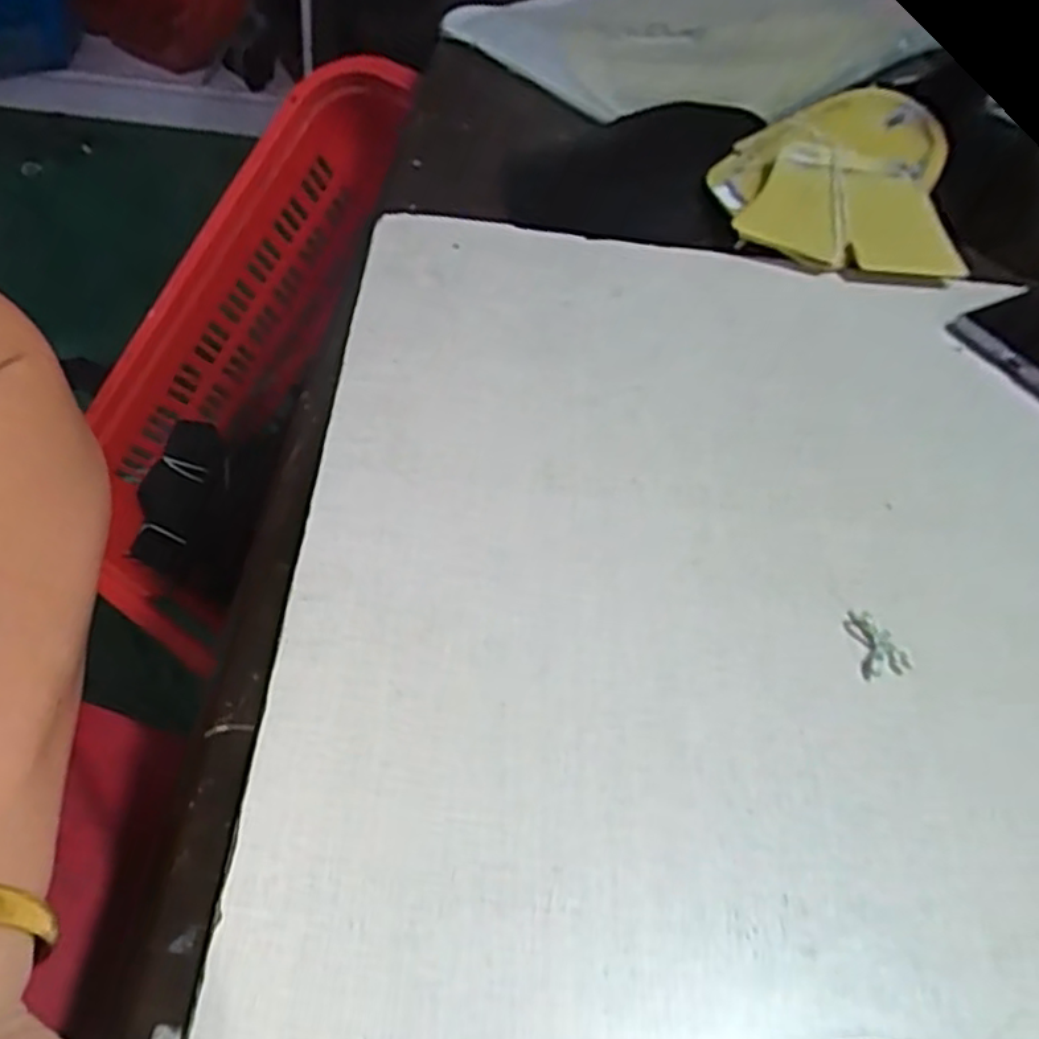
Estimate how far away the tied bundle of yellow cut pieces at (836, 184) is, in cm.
45.5
